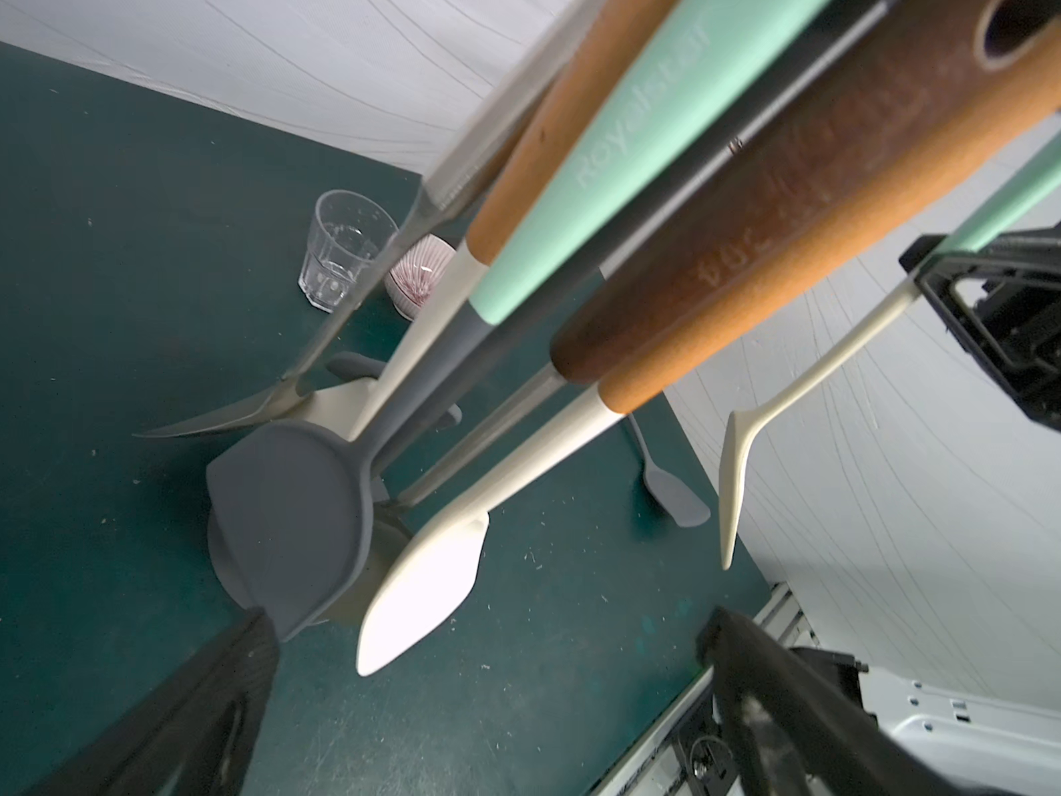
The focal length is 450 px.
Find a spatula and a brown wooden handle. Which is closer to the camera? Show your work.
Spatula: at (466, 168), depth ≈ 15.1 cm
Brown wooden handle: at (924, 99), depth ≈ 6.9 cm
Depths: 6.9 < 15.1
Closer: brown wooden handle
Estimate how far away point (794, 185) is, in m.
0.08
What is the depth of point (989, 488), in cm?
55.2
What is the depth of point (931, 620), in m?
0.60
